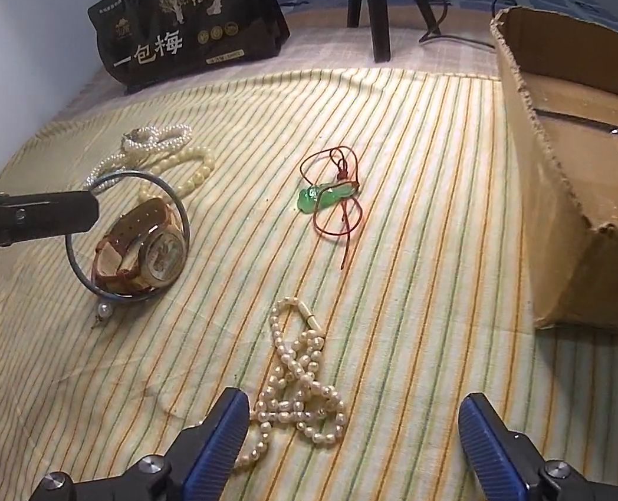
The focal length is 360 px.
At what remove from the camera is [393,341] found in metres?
0.135

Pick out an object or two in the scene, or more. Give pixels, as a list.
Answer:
- small pearl strand [298, 388]

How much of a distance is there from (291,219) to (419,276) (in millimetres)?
73

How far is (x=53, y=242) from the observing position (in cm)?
24.4

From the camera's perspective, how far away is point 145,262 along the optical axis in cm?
17.0

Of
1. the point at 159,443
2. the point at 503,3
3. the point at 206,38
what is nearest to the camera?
the point at 159,443

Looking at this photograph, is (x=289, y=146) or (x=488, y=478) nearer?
(x=488, y=478)

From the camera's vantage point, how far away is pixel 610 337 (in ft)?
0.358

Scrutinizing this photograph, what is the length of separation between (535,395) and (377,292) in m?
0.078

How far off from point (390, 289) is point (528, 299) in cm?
6.0

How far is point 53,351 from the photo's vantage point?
17.6cm

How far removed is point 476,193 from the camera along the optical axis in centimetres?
17.1

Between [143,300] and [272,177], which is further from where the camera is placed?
[272,177]

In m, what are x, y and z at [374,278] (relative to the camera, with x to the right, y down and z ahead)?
(0.028, 0.012, 0.154)

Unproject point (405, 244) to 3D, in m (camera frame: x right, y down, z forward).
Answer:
(0.044, -0.003, 0.161)

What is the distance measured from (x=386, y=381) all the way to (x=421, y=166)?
121mm

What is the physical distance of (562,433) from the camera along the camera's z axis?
0.094m

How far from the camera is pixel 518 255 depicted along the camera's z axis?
14.4cm
